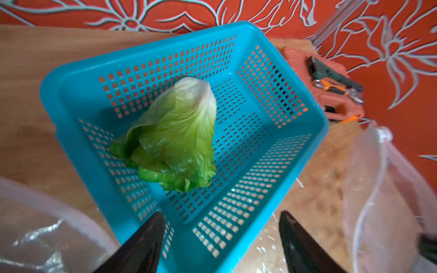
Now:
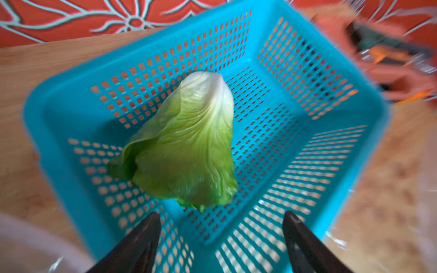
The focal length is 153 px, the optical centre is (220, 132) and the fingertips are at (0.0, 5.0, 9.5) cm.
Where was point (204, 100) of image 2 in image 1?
[195, 101]
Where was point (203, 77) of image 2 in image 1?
[193, 82]
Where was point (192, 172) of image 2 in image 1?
[183, 154]
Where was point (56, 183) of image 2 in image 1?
[71, 152]
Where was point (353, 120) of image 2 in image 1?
[304, 130]
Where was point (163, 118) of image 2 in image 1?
[161, 111]
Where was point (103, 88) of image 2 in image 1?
[109, 80]
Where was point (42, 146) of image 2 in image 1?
[59, 121]
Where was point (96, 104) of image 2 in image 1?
[99, 93]
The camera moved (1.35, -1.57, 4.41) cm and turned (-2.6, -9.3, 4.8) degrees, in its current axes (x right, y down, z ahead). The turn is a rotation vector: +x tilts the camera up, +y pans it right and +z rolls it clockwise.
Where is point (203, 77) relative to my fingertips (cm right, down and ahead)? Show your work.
Same point in image 1: (193, 82)
Lens distortion: small
Without the rotation = (193, 82) rotated by (2.6, 9.3, -4.8) degrees = (214, 77)
Disparity in x = 214 - 203 = 11 px
Pixels from centre = 214 - 220 = -6 px
Depth = (focal length × move right - pixels from centre × move ahead) / disparity = (153 × 1.35 - (-6) × 4.41) / 11 = (206.55 - (-26.46)) / 11 = 233.01 / 11 = 21.2 cm
Right of the camera ≈ -2.5 cm
Down from the camera ≈ -7.1 cm
Offset = (right, down, depth) - fingertips = (-2.5, -7.1, 21.2) - (0.0, 5.0, 9.5) = (-2.5, -12.1, 11.7) cm
If I closed now, would that point be between the fingertips? no
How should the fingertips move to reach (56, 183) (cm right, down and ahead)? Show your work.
Same point in image 1: (71, 152)
Lens distortion: small
Without the rotation = (71, 152) rotated by (2.6, 9.3, -4.8) degrees = (115, 153)
Disparity in x = 115 - 56 = 59 px
Pixels from centre = 115 - 220 = -105 px
Depth = (focal length × move right - pixels from centre × move ahead) / disparity = (153 × 1.35 - (-105) × 4.41) / 59 = (206.55 - (-463.05)) / 59 = 669.6 / 59 = 11.3 cm
Right of the camera ≈ -12.2 cm
Down from the camera ≈ 3.6 cm
Offset = (right, down, depth) - fingertips = (-12.2, 3.6, 11.3) - (0.0, 5.0, 9.5) = (-12.2, -1.4, 1.8) cm
If I closed now, would that point be between the fingertips? no
